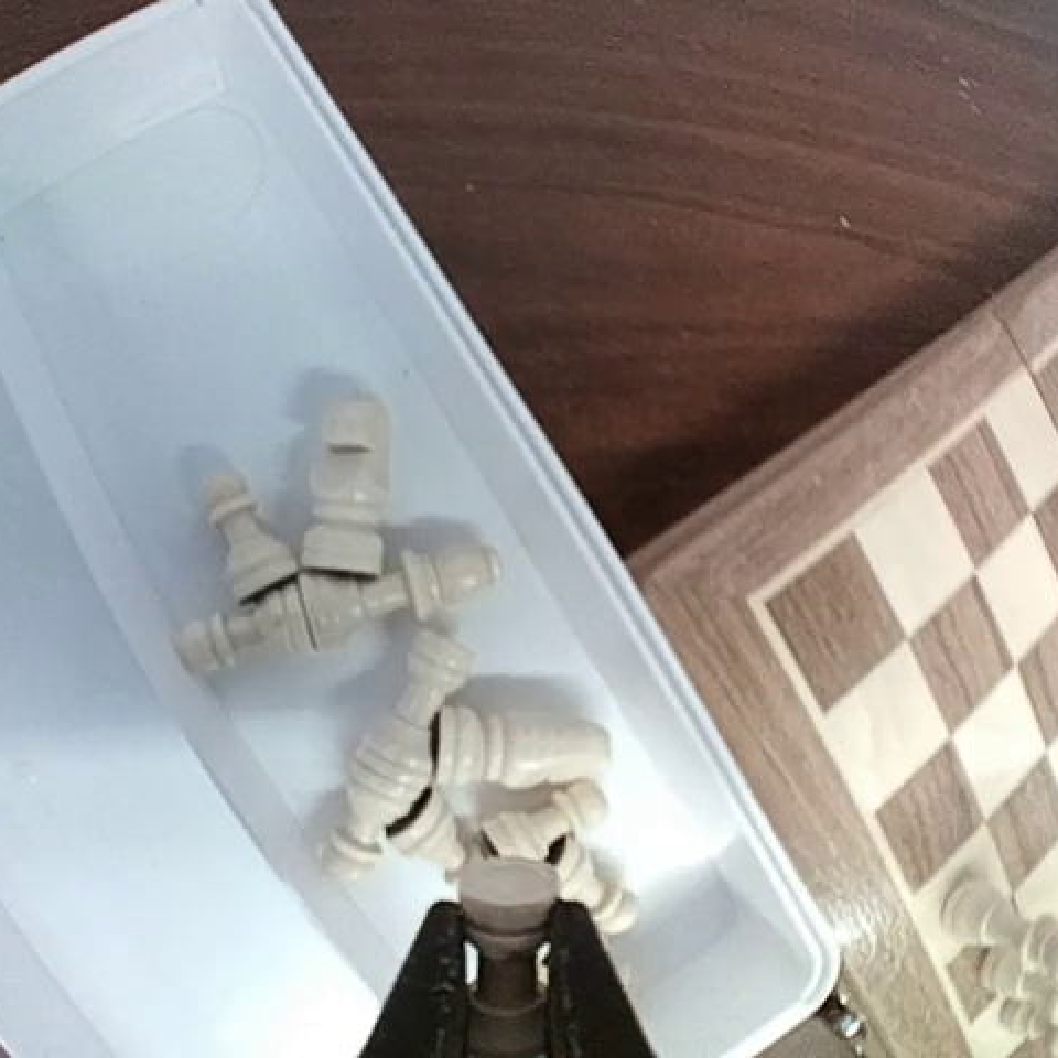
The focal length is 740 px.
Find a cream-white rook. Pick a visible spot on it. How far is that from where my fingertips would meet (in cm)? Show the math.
Where the fingertips would meet: pixel (508, 937), depth ≈ 9.3 cm
Cream-white rook: pixel (516, 750), depth ≈ 15.1 cm
Ahead = object depth − fingertip depth = 15.1 − 9.3 = 5.8 cm
Right of the fingertips ≈ 0.2 cm
Down from the fingertips ≈ -1.2 cm
Distance = √(ahead² + right² + down²) = √(5.8² + 0.2² + (-1.2)²) = 5.9 cm
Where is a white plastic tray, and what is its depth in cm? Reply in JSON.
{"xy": [115, 281], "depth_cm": 15.6}
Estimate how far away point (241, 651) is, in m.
0.152
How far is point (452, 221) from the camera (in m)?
0.176
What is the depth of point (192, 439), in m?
0.157
